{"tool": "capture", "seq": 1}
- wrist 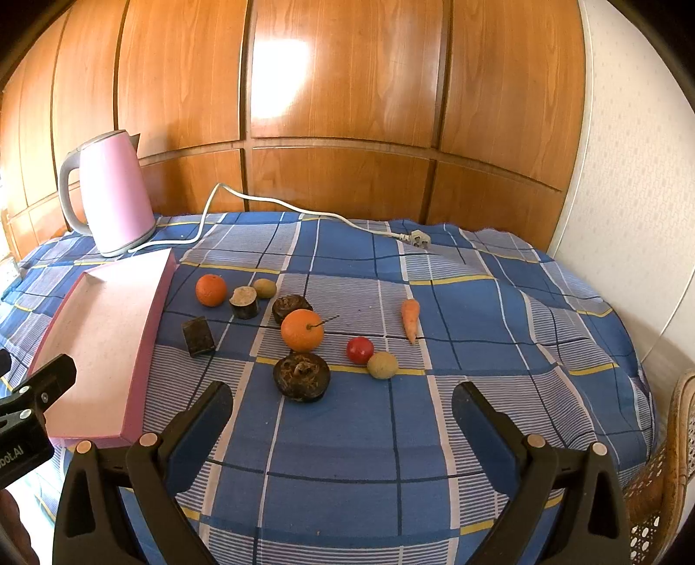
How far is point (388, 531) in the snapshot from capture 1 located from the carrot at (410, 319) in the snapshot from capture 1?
21.5 centimetres

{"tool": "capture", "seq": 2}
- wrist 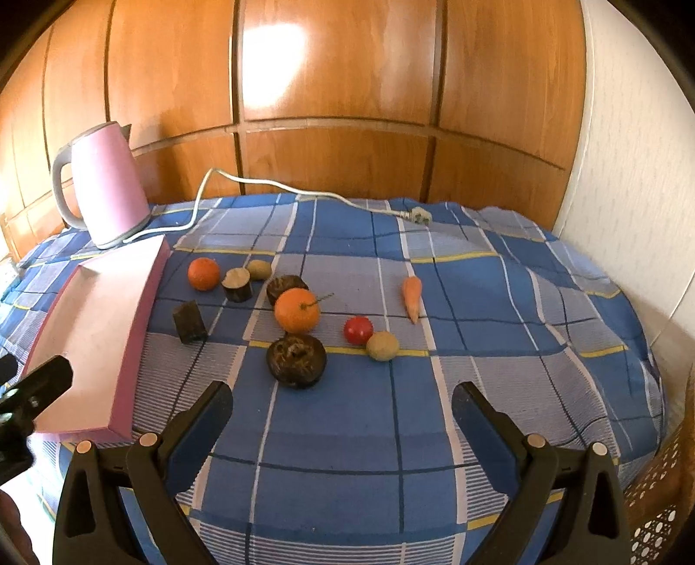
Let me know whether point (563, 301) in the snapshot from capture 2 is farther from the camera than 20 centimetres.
Yes

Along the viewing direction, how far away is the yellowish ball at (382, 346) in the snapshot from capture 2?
21.5 centimetres

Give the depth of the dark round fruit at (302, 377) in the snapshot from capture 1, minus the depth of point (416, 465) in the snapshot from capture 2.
5.6 centimetres

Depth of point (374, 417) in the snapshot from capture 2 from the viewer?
18.2 centimetres

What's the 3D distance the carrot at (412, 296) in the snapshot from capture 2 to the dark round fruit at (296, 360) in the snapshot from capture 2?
14.3 centimetres

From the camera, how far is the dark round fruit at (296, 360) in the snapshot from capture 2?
19.5 centimetres

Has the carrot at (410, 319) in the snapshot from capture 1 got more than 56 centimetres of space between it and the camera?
No

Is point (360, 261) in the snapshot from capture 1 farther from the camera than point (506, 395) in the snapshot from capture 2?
Yes

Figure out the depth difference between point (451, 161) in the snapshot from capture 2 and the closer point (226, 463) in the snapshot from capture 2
31.4 centimetres

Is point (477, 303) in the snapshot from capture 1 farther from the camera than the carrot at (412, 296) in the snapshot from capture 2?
Yes

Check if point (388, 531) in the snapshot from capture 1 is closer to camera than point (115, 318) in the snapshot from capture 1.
Yes

